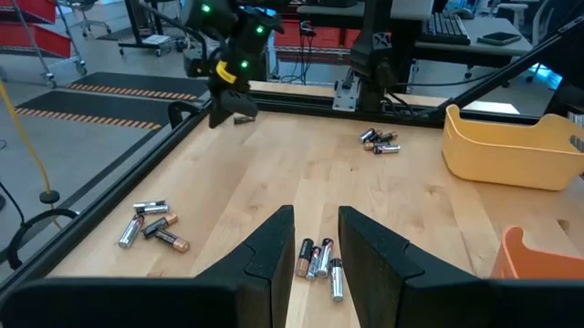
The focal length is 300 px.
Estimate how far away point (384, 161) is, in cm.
53.7
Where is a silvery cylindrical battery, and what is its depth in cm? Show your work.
Pixel: (132, 229)
Edges: (122, 247), (140, 215)
Size in pixels = √((140 - 122)² + (247 - 215)²) = 37 px
Actual size ≈ 4.9 cm
Distance from the camera = focal length × actual size / size in pixels = 300 × 4.9 / 37 = 39.7 cm
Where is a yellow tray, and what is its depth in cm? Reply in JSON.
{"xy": [507, 154], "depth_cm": 44.3}
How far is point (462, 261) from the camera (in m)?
0.362
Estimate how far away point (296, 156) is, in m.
0.550
